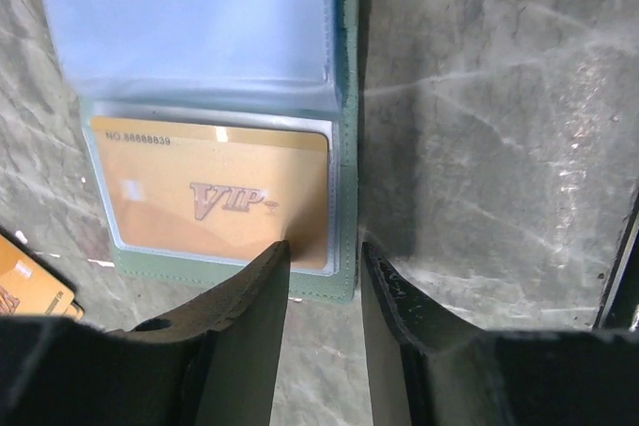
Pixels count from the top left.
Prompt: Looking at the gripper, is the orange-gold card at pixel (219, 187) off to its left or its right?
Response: Left.

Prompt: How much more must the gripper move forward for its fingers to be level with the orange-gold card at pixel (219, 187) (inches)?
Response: About 0.6 in.

